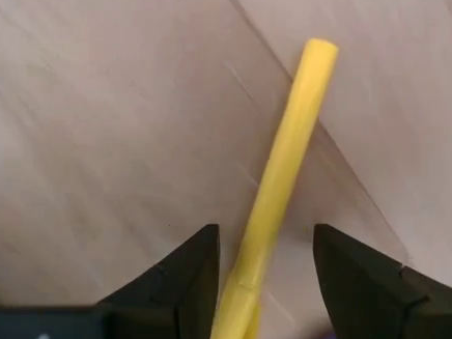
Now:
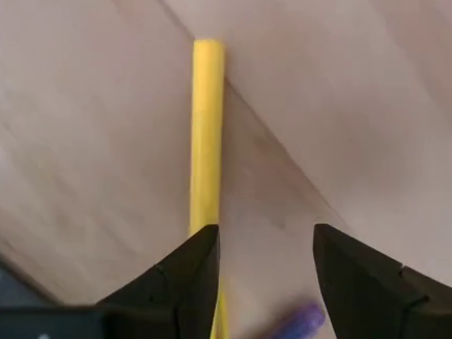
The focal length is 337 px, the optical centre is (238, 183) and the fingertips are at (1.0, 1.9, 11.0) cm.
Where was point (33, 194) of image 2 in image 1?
[49, 190]
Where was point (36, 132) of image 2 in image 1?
[61, 117]
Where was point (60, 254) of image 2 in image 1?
[73, 259]
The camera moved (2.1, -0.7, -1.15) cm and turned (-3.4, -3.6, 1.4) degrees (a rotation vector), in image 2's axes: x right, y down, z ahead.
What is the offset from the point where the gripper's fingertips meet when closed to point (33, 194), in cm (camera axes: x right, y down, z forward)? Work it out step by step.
In image 1: (49, 190)
Lens distortion: small
With the camera's turn undone = (49, 190) rotated by (3.4, 3.6, -1.4) degrees = (76, 174)
Disparity in x = 76 - 33 = 43 px
Pixels from centre = 76 - 238 = -162 px
Depth = (focal length * move right - pixels from centre * move ahead) / disparity = (337 * 2.1 - (-162) * (-1.15)) / 43 = (707.7 - 186.3) / 43 = 521.4 / 43 = 12.1 cm
Right of the camera = (x - centre x) * depth / focal length = (33 - 238) * 12.1 / 337 = -7.4 cm
Down from the camera = (y - centre y) * depth / focal length = (194 - 183) * 12.1 / 337 = 0.4 cm
Offset = (right, down, depth) - fingertips = (-7.4, 0.4, 12.1) - (1.0, 1.9, 11.0) = (-8.4, -1.5, 1.1) cm
Would closing now pinch that exact spot? no
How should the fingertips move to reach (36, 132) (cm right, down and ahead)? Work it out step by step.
In image 1: (61, 117)
Lens distortion: small
With the camera's turn undone = (61, 117) rotated by (3.4, 3.6, -1.4) degrees = (83, 102)
Disparity in x = 83 - 36 = 47 px
Pixels from centre = 83 - 238 = -155 px
Depth = (focal length * move right - pixels from centre * move ahead) / disparity = (337 * 2.1 - (-155) * (-1.15)) / 47 = (707.7 - 178.25) / 47 = 529.45 / 47 = 11.3 cm
Right of the camera = (x - centre x) * depth / focal length = (36 - 238) * 11.3 / 337 = -6.8 cm
Down from the camera = (y - centre y) * depth / focal length = (132 - 183) * 11.3 / 337 = -1.7 cm
Offset = (right, down, depth) - fingertips = (-6.8, -1.7, 11.3) - (1.0, 1.9, 11.0) = (-7.8, -3.6, 0.3) cm
Would closing now pinch that exact spot? no
